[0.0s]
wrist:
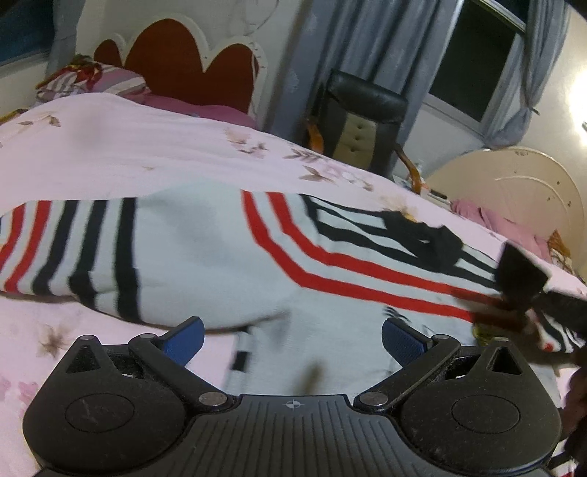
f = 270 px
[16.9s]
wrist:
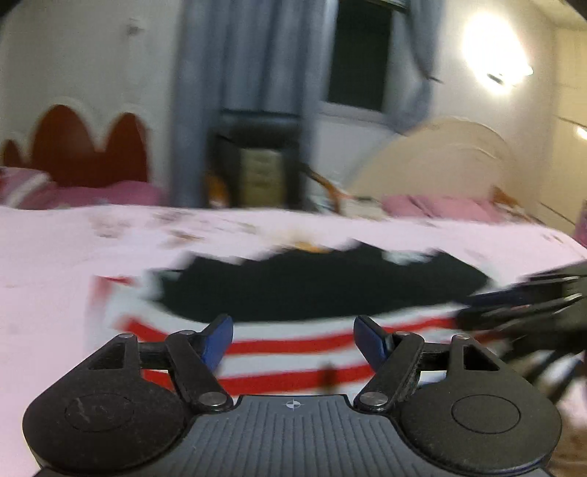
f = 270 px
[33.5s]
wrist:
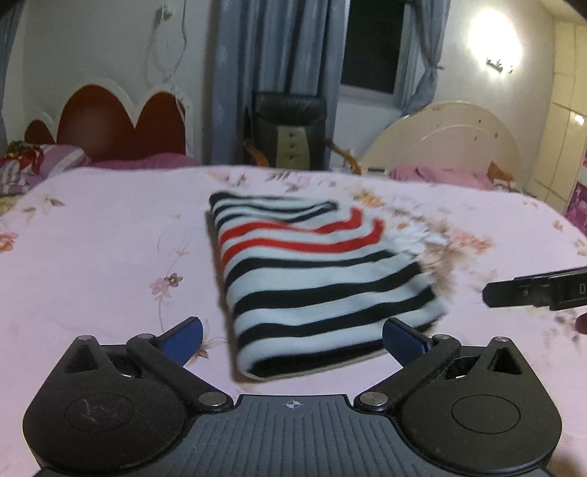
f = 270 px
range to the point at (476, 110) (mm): 1664
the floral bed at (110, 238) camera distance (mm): 336
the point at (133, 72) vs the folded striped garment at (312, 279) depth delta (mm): 912
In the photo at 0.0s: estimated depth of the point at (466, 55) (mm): 1093
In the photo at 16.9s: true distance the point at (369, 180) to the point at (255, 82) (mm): 906
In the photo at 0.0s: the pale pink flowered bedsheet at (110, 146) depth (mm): 325
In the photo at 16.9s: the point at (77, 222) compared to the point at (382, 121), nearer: point at (77, 222)
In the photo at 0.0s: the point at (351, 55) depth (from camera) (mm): 1137
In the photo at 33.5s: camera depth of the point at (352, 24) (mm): 1312
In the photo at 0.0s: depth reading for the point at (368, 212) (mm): 379
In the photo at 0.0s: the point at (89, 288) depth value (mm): 164
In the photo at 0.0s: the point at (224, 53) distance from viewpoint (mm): 1233
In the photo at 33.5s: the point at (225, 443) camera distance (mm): 49
